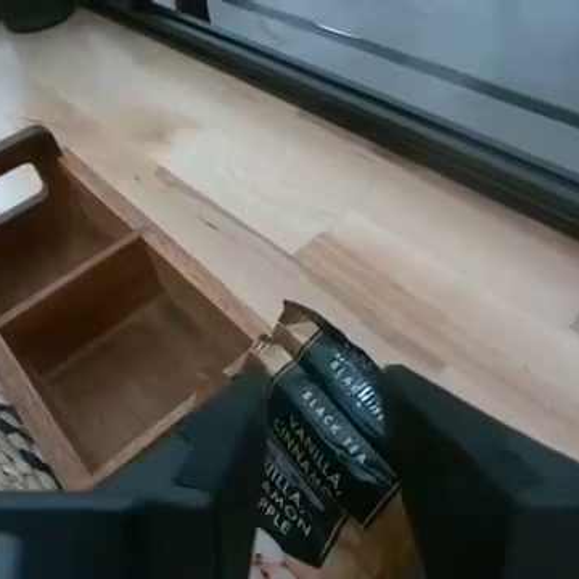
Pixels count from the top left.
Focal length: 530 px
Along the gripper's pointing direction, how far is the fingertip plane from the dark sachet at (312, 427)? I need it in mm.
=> ~10 mm
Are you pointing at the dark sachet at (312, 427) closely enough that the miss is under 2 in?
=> Yes
